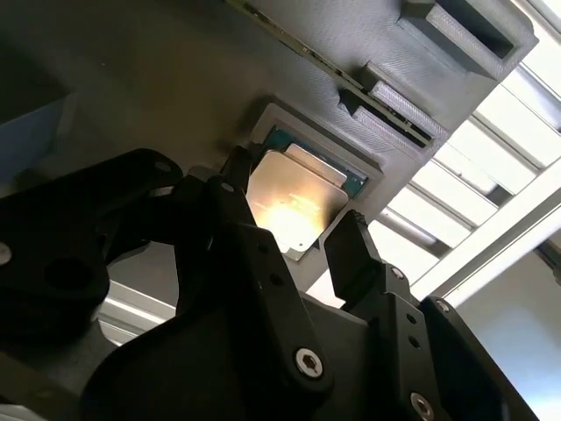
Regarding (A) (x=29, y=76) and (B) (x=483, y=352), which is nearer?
(B) (x=483, y=352)

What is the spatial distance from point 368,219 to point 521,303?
0.291 meters

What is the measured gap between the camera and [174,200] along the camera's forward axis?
10.5 cm

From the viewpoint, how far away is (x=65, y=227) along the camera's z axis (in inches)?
2.86

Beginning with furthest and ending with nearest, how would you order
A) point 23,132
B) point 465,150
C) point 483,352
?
point 465,150
point 23,132
point 483,352

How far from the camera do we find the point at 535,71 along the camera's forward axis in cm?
14.3

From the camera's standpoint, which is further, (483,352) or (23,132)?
(23,132)

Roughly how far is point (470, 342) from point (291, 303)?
5.6 cm

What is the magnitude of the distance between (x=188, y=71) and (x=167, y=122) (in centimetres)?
2.3

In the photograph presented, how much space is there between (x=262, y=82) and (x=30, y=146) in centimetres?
9.3

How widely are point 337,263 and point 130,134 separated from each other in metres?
0.103

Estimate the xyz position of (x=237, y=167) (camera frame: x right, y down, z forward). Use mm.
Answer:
(-16, -16, 131)

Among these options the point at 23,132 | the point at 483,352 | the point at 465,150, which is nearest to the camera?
the point at 483,352

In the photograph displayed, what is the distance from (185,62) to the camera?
0.438ft

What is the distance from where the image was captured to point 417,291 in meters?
0.207

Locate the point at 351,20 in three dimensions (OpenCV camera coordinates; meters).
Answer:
(0.026, -0.069, 0.125)

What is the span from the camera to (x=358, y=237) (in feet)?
0.426

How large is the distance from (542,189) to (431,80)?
0.089 meters

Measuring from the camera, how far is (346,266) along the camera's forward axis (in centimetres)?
12.8

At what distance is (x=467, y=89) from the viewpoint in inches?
5.42

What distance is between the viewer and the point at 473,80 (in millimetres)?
136

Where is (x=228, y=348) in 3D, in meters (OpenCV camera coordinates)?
(-0.010, 0.028, 0.069)
